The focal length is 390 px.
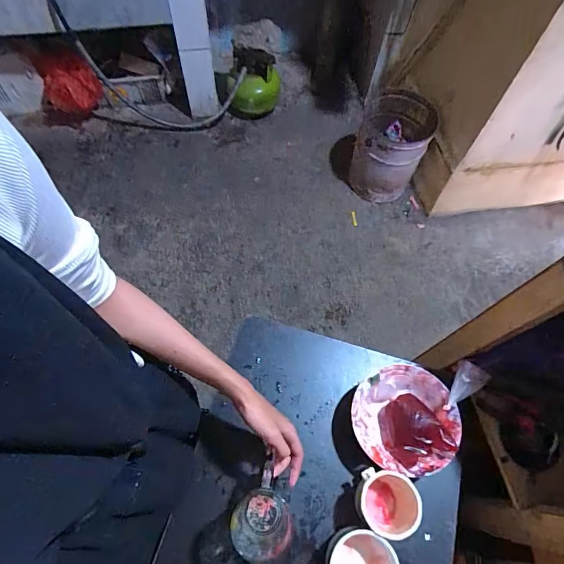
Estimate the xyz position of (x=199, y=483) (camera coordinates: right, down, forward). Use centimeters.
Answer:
(-12.1, 29.6, 57.6)

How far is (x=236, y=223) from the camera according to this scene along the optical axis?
1602 mm

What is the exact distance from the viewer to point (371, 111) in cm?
165.5

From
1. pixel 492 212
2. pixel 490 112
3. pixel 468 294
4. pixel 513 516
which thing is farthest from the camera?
pixel 492 212

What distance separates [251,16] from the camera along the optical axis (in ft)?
5.109

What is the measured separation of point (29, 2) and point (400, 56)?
59.12 inches

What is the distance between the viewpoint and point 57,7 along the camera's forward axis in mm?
1301

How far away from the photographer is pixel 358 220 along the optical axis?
1.640 m

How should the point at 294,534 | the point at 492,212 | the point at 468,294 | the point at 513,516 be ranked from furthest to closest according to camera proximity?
the point at 492,212, the point at 468,294, the point at 513,516, the point at 294,534

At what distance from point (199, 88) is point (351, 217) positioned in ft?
2.789

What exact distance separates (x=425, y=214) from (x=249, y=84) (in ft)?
2.997

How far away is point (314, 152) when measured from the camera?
1.705 meters

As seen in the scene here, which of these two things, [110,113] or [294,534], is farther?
[110,113]

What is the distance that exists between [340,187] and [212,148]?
1.910ft

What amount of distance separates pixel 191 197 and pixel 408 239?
0.924 meters

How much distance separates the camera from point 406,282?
150.2 cm

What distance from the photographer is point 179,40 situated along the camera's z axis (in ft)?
5.051

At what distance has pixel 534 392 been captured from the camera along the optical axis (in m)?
0.644

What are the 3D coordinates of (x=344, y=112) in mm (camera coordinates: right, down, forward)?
(295, -797, 1841)

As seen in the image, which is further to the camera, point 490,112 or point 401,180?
point 401,180

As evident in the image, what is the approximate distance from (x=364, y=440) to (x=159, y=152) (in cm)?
153.9

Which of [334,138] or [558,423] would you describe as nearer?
[558,423]

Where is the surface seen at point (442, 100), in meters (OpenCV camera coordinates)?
(0.575, -0.652, 1.404)
